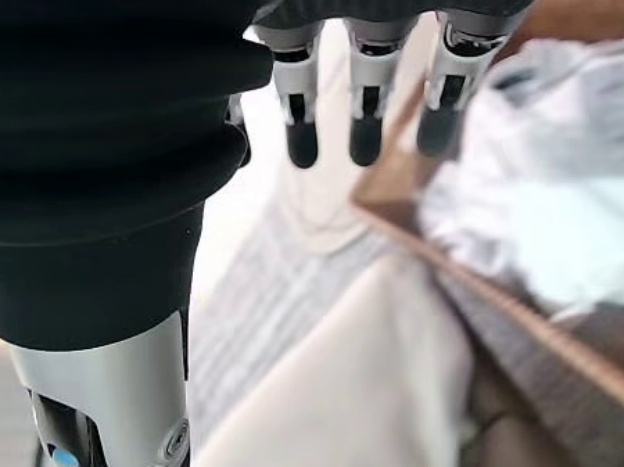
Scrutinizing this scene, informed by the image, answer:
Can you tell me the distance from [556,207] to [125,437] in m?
0.37

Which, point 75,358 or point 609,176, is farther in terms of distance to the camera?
point 609,176

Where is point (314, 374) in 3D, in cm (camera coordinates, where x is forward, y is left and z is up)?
(36.4, -0.2, -12.1)

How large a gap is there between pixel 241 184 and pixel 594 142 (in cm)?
103.1

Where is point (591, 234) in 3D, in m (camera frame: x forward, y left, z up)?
(0.343, -0.216, -0.002)

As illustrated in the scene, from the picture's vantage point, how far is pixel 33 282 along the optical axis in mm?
54

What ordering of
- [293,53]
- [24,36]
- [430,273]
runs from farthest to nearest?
[430,273] → [293,53] → [24,36]

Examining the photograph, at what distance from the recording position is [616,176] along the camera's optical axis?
0.34 meters

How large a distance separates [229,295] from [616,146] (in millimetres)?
938

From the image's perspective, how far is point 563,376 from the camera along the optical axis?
47.6 cm

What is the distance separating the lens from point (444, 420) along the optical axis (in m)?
0.32

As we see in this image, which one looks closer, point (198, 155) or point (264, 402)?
point (198, 155)

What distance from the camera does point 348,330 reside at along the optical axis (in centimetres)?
39.7

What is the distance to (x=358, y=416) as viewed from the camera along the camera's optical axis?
317 millimetres

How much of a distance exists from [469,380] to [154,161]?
0.35 metres

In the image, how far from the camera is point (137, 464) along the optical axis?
0.238ft

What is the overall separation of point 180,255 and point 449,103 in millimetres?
121

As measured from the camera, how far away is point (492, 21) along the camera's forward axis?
0.363ft

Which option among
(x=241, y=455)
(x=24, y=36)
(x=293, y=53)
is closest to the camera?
(x=24, y=36)

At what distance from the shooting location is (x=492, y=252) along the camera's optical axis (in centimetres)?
38.3

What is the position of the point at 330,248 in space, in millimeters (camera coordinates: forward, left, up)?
(880, -39, -31)

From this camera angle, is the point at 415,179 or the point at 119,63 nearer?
the point at 119,63

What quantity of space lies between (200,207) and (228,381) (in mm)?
1028
